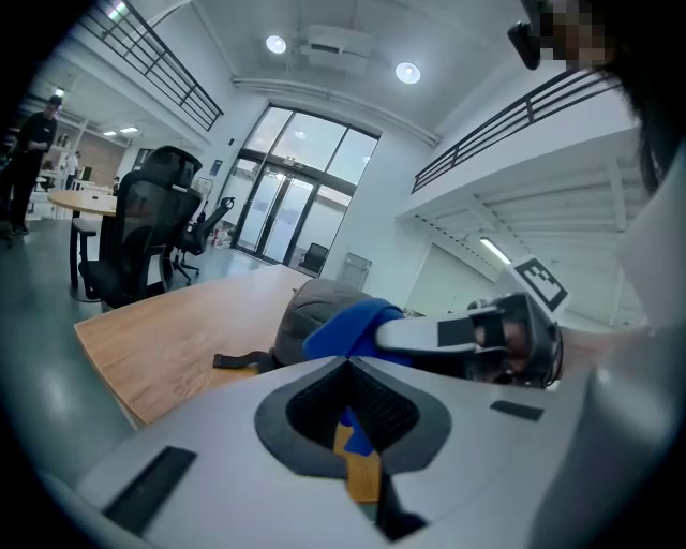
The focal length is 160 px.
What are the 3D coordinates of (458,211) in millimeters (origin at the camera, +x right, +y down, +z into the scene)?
(2121, -1194, 2561)

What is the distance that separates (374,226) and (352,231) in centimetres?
56.0

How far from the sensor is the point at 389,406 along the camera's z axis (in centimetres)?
6.1

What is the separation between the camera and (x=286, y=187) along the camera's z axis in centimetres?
382.4

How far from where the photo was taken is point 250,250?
13.010 ft

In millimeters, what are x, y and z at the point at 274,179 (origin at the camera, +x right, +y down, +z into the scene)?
(-1870, -2566, 3768)

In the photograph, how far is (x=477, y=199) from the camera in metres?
1.964

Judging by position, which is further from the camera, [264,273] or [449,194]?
[449,194]

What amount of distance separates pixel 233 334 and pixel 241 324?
0.135 ft

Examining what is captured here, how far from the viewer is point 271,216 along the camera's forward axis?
389.7 cm

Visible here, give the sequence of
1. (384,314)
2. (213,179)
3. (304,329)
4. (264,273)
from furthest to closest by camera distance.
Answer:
(213,179) > (264,273) > (304,329) > (384,314)

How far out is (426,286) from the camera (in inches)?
164.04

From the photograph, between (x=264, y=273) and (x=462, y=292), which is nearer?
(x=264, y=273)

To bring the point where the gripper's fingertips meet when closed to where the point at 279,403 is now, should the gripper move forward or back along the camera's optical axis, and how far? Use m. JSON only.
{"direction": "back", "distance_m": 0.058}

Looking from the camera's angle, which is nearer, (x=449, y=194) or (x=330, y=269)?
(x=449, y=194)

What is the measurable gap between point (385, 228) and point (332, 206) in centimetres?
145.7

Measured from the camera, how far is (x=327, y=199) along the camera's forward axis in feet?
12.944

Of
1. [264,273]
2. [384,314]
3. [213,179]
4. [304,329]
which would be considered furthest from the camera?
[213,179]

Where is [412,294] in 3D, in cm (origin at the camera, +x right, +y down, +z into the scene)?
(180.6, 51.1, 415.6)

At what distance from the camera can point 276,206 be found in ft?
12.703

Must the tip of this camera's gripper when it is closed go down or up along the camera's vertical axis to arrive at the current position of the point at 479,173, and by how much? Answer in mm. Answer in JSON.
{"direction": "up", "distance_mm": 1192}

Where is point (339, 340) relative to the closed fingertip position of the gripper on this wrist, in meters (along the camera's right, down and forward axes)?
(-0.013, 0.003, 0.025)

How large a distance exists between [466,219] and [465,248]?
184.6cm

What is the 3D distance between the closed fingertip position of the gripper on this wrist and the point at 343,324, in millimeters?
34

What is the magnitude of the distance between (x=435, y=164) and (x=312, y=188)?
2.993m

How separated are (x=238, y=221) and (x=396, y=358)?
16.106 feet

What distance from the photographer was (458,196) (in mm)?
1890
